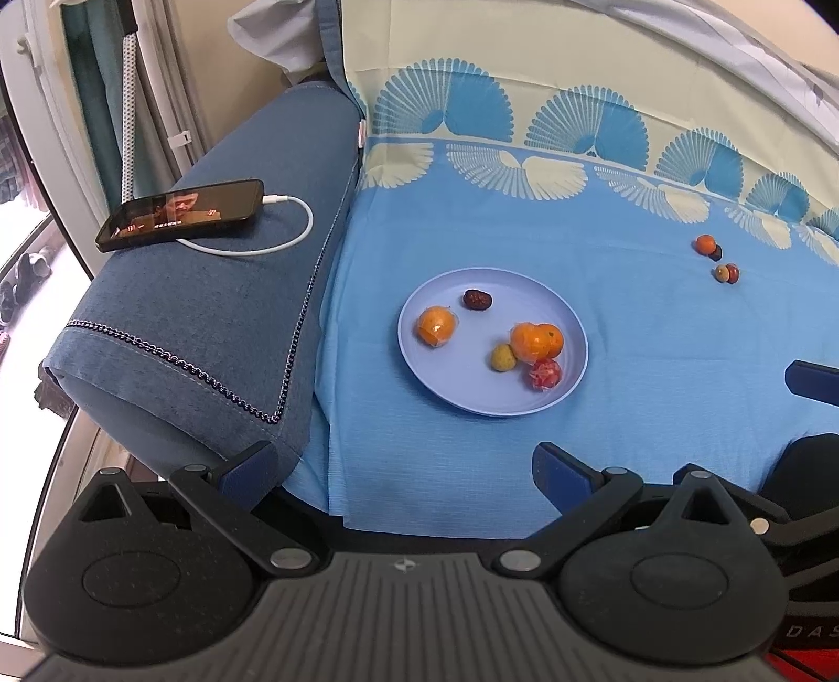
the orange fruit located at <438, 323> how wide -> 0.041 m
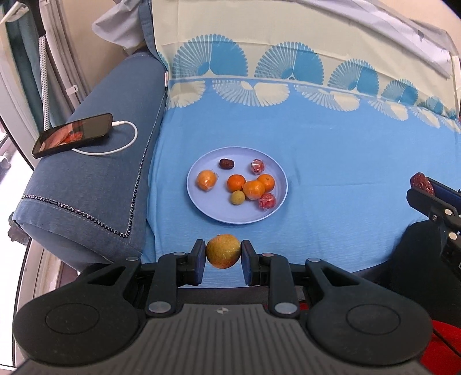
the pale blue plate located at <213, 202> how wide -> 0.200 m
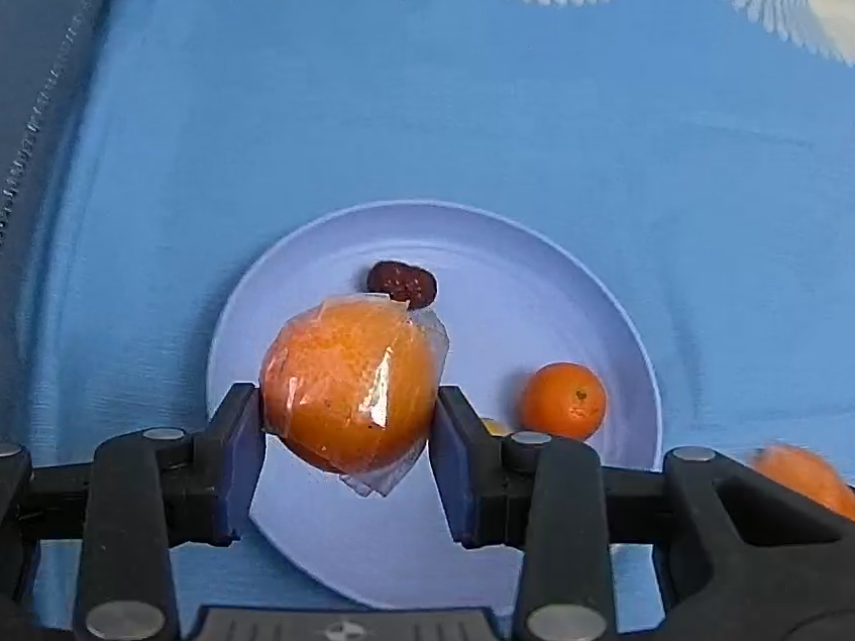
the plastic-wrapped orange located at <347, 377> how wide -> 0.033 m
